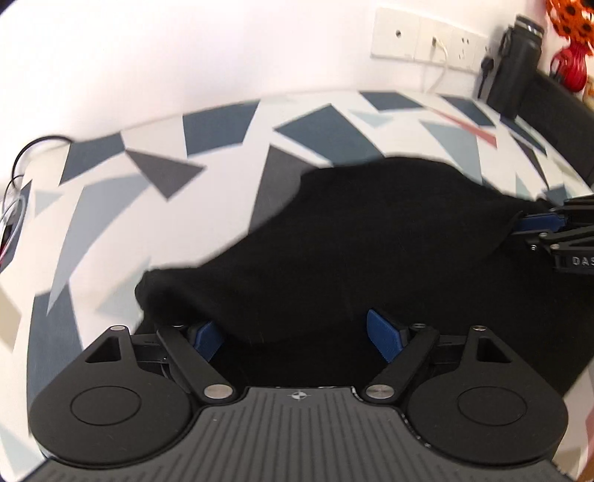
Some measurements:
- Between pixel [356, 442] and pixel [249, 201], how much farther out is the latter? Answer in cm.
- About 18.5 centimetres
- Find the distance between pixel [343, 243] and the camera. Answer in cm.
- About 18.6 centimetres
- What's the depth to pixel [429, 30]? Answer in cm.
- About 32.2 centimetres
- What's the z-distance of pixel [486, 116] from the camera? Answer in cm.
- About 39.7 centimetres
